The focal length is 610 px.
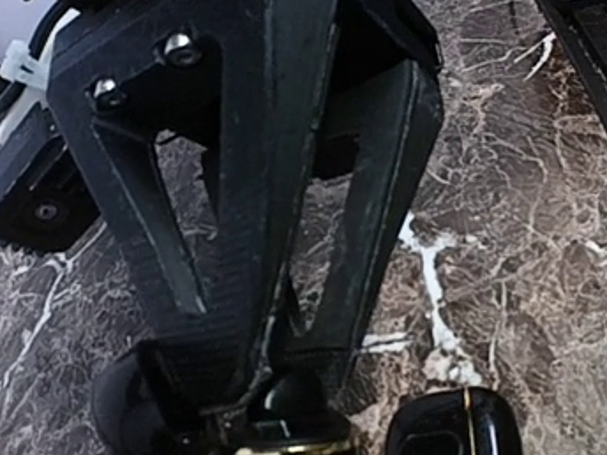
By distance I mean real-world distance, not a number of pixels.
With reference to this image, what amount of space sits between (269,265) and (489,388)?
0.12m

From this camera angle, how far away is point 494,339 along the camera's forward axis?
0.22 m

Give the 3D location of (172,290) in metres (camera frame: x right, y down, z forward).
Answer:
(-0.023, 0.011, 0.104)

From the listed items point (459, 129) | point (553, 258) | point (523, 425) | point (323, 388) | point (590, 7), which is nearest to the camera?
point (323, 388)

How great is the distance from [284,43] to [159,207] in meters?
0.04

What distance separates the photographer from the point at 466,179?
296 mm

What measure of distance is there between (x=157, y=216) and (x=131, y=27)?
0.04 metres

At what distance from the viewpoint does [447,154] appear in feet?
1.03

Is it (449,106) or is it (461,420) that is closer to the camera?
(461,420)

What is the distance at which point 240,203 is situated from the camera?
98 millimetres

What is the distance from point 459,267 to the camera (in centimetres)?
25.6

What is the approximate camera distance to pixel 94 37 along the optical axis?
12.2 centimetres

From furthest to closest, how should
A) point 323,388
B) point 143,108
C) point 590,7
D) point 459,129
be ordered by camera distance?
1. point 590,7
2. point 459,129
3. point 143,108
4. point 323,388

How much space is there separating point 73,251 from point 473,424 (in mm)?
295

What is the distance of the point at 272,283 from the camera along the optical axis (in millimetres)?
97

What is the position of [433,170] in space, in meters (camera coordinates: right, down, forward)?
(0.068, -0.029, 0.310)

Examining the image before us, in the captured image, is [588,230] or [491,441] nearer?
[491,441]

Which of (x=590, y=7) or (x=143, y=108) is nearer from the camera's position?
(x=143, y=108)

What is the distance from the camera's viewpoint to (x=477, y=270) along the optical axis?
25.1 cm

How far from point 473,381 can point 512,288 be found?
0.05m

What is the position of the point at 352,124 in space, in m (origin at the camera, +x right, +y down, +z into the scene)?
(0.012, -0.025, 0.147)

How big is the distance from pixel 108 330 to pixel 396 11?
9.57 inches

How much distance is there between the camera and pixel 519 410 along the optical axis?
198mm
